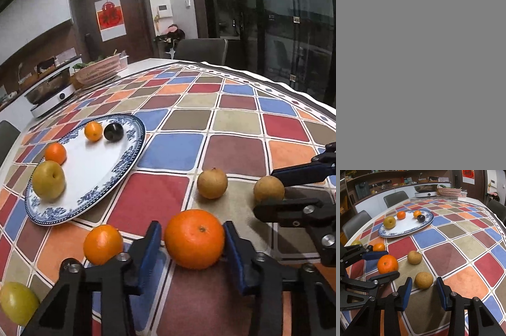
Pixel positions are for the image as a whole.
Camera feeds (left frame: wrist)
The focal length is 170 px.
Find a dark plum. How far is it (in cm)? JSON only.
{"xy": [113, 131], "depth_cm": 21.3}
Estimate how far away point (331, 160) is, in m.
0.106
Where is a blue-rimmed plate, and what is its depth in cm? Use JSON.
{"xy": [89, 166], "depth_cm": 19.9}
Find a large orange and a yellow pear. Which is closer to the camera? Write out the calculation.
Large orange: at (194, 239), depth ≈ 9.4 cm
Yellow pear: at (48, 179), depth ≈ 14.4 cm
Compare the depths: 9.4 < 14.4
Closer to the camera: large orange
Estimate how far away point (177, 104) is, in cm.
28.5
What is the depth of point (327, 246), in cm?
5.7
